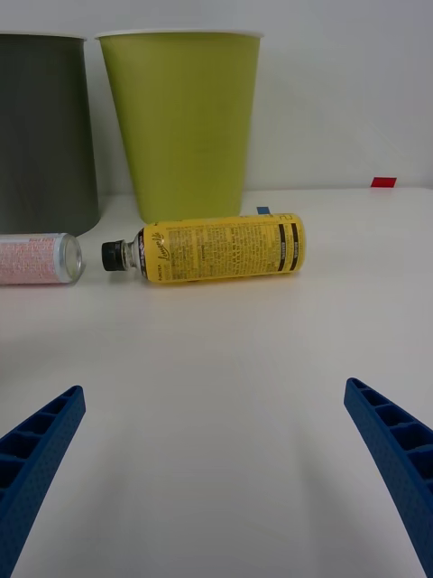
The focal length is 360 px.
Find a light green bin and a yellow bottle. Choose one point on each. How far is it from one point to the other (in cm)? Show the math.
Light green bin: pixel (182, 122), depth ≈ 40.9 cm
Yellow bottle: pixel (217, 248), depth ≈ 34.6 cm
Difference in the image plane ≈ 15.9 cm
Depth difference = 40.9 − 34.6 = 6.3 cm
Distance = √(difference in the image plane² + depth difference²) = √(15.9² + 6.3²) = 17.1 cm
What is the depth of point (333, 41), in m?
0.509
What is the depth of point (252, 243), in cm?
34.9
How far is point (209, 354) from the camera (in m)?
0.291
